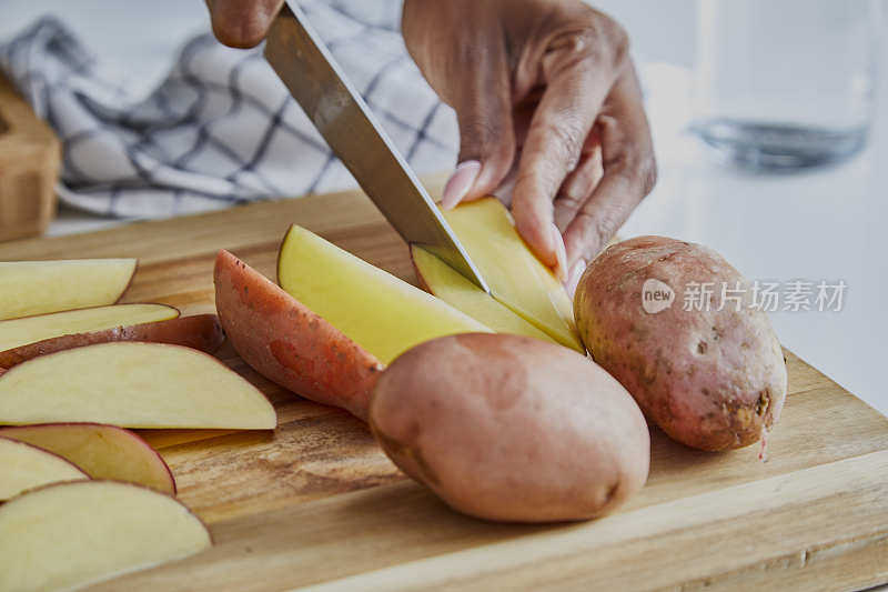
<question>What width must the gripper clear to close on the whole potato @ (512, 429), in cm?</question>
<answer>Just about 5.5 cm.</answer>
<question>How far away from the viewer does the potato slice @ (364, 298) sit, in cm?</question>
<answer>I'd estimate 55.0 cm.</answer>
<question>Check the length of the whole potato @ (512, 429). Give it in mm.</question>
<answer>Estimated 86 mm.</answer>
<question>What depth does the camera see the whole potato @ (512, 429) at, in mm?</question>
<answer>Roughly 442 mm from the viewpoint.</answer>
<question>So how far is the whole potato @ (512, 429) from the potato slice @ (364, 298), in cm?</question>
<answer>Roughly 12.5 cm in a straight line.</answer>
